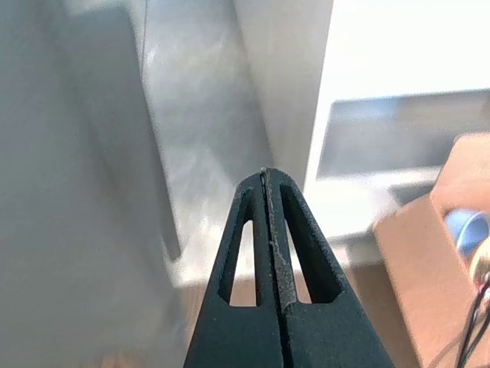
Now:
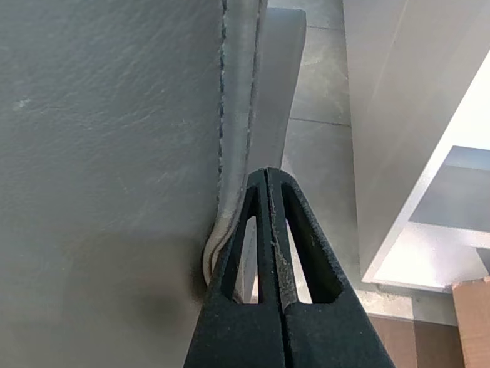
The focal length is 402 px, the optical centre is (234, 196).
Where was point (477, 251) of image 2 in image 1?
[387, 190]
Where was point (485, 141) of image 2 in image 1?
[354, 91]
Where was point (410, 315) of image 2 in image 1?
[347, 261]
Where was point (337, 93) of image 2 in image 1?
[242, 76]
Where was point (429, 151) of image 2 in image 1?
[312, 111]
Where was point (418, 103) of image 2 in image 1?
[297, 70]
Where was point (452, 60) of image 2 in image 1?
[310, 26]
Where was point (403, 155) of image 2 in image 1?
[298, 120]
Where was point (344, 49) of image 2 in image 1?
[241, 34]
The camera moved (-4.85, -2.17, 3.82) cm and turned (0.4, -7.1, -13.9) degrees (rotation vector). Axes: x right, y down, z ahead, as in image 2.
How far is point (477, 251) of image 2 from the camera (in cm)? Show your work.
Same point in image 1: (387, 190)
Lens distortion: small
With the camera's turn undone = (387, 190) rotated by (-0.4, 7.1, 13.9) degrees = (443, 238)
Parallax in x = 443 − 477 = -34 px
Pixels from centre = 443 − 234 = 209 px
Depth = (focal length × move right − pixels from centre × move ahead) / parallax = (402 × (-4.85) − 209 × 3.82) / (-34) = (-1949.7 − 798.38) / (-34) = -2748.08 / (-34) = 80.8 cm
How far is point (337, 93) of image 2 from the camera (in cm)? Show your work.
Same point in image 1: (242, 76)
Lens distortion: small
With the camera's turn undone = (242, 76) rotated by (-0.4, 7.1, 13.9) degrees = (320, 89)
Parallax in x = 320 − 337 = -17 px
Pixels from centre = 320 − 234 = 86 px
Depth = (focal length × move right − pixels from centre × move ahead) / parallax = (402 × (-4.85) − 86 × 3.82) / (-17) = (-1949.7 − 328.52) / (-17) = -2278.22 / (-17) = 134.0 cm
